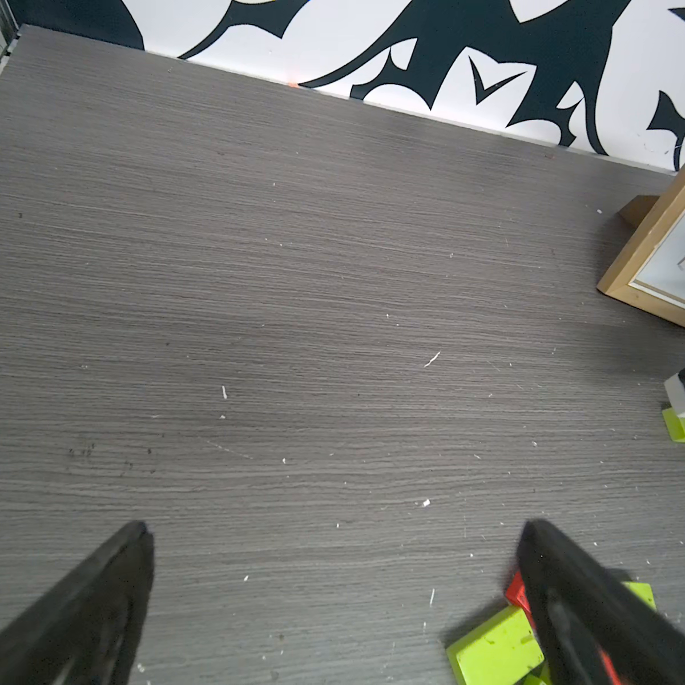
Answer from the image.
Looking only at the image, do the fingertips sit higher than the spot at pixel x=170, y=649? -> Yes.
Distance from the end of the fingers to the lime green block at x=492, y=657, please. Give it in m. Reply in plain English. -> Close to 0.240 meters.
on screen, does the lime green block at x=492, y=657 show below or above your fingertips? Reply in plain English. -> In the picture, the lime green block at x=492, y=657 is below the fingertips.
